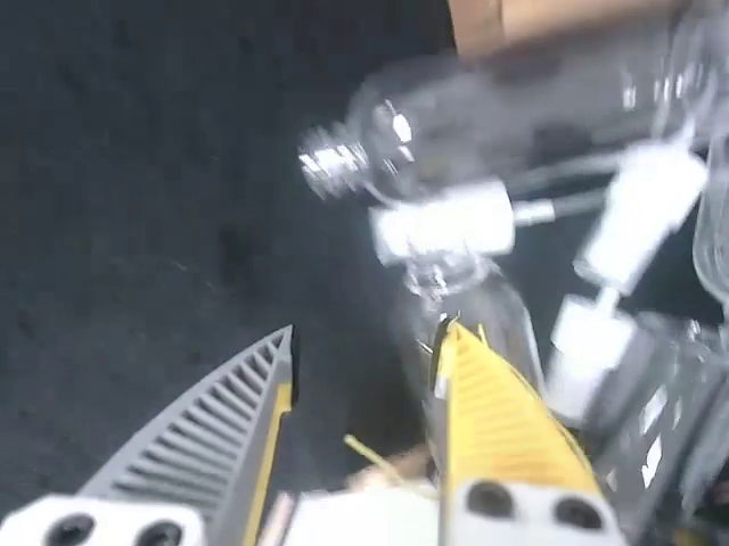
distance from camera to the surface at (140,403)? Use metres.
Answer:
About 0.203 m.
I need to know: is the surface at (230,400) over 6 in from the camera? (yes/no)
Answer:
no
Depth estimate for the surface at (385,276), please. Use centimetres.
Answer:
About 18.8 cm.
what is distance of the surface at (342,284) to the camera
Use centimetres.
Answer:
Roughly 18.9 cm.
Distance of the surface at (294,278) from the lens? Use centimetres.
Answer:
18.9 cm, roughly.
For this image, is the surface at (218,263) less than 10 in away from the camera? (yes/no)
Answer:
yes
